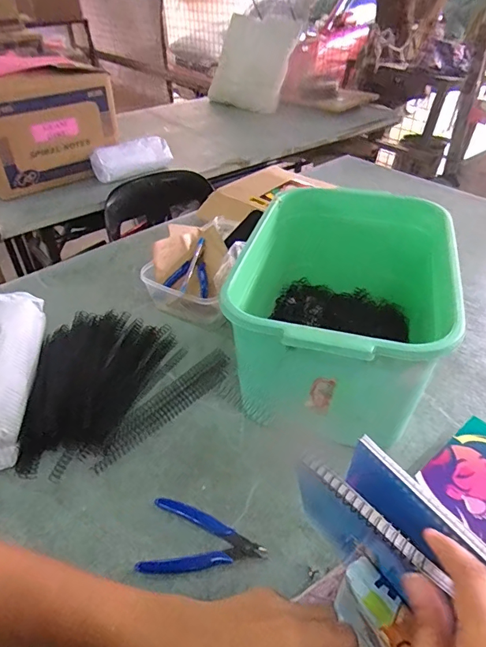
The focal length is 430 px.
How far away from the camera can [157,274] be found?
728mm

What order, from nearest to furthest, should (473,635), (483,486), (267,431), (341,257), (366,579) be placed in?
(473,635)
(366,579)
(483,486)
(267,431)
(341,257)

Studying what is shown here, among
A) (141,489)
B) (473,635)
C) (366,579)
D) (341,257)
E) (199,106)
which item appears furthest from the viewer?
(199,106)

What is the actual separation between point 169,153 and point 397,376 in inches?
57.43

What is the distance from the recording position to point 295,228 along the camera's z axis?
2.218ft

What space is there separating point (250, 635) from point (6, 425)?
0.357m

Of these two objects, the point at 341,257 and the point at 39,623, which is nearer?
the point at 39,623

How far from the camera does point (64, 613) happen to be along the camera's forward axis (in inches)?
10.50

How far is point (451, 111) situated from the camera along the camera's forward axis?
2258mm

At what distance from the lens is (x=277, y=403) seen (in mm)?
513

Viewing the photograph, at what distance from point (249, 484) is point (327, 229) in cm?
39.2

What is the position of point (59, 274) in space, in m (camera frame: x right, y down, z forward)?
(-0.353, -0.095, 0.830)

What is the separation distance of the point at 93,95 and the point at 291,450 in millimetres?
1418

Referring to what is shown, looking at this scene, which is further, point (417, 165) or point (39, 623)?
point (417, 165)

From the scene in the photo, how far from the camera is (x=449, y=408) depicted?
1.844 ft

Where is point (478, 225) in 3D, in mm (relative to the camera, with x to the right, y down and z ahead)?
(516, -214, 946)

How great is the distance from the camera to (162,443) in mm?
530

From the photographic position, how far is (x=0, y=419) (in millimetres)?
482

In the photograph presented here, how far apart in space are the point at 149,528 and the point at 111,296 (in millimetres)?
443

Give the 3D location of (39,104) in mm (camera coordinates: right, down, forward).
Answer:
(-657, -707, 1395)

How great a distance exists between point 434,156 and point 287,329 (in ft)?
7.855

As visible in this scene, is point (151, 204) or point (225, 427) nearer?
point (225, 427)

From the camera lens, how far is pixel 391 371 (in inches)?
16.16
